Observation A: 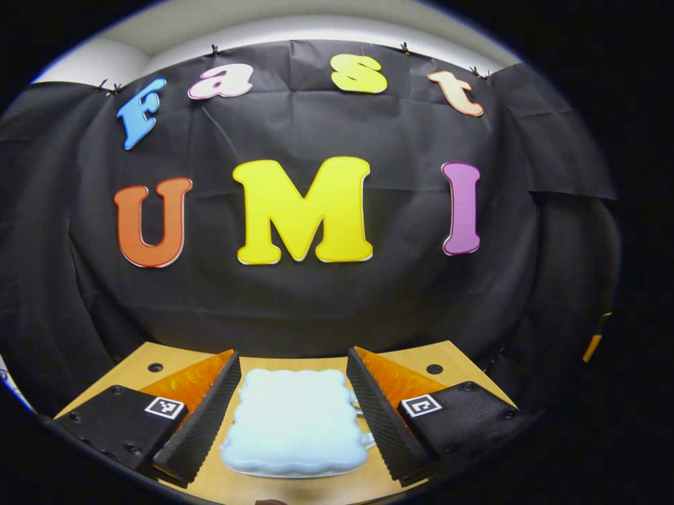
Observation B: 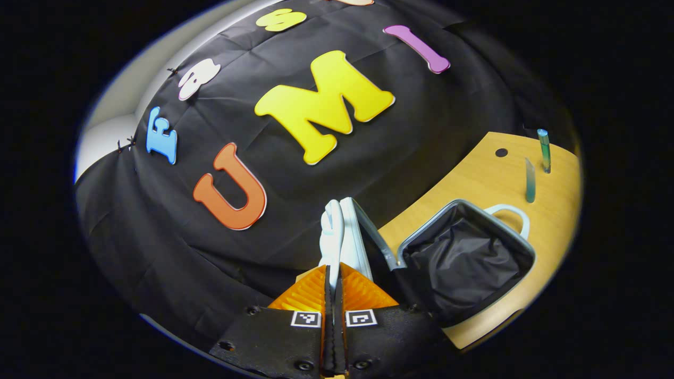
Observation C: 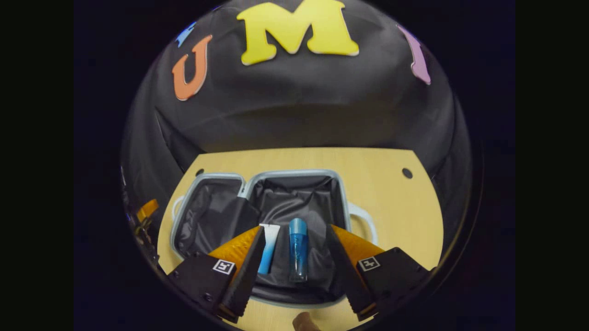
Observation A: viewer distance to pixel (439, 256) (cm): 57
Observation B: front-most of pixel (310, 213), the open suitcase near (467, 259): open suitcase near (467, 259)
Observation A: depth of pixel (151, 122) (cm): 41
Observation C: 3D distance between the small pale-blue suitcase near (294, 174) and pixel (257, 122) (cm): 31
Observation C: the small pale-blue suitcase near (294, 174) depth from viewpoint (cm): 36
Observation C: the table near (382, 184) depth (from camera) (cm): 41
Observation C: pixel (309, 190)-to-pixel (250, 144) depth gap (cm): 22
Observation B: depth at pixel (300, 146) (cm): 46
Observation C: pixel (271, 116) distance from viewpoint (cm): 50
